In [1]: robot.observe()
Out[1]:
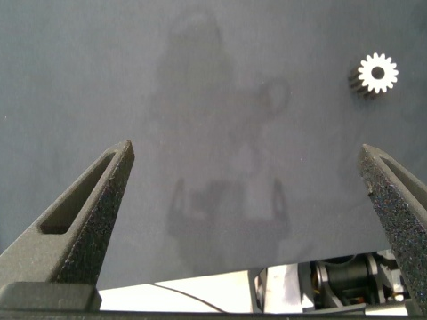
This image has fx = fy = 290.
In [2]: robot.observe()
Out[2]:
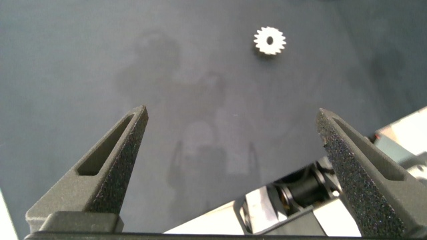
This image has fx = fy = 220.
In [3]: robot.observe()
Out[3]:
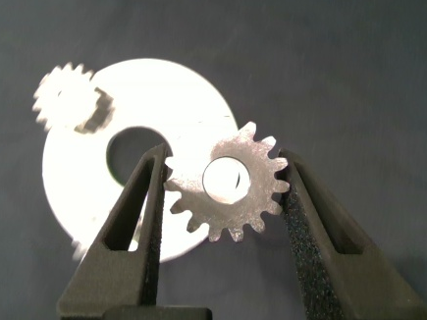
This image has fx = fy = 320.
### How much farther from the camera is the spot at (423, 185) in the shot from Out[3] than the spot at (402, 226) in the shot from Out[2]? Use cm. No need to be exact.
16 centimetres.

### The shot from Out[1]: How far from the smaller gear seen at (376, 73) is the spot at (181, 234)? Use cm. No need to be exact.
28 centimetres.

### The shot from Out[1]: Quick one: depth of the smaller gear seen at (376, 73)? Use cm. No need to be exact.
31 centimetres.

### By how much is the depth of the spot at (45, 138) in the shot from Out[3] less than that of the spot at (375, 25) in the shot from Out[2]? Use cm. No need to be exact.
13 centimetres.

